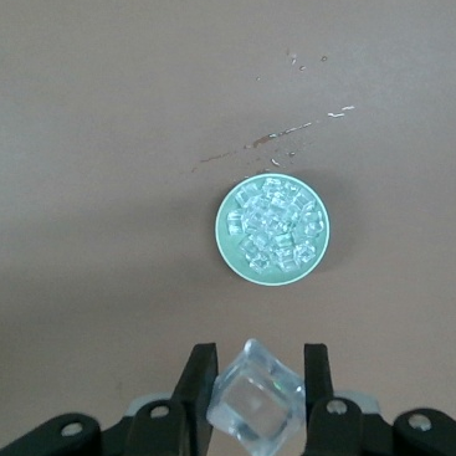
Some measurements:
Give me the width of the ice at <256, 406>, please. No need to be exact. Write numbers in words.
One inch
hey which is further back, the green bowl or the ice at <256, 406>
The green bowl
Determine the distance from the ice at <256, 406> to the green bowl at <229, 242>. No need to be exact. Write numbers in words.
Seventeen inches
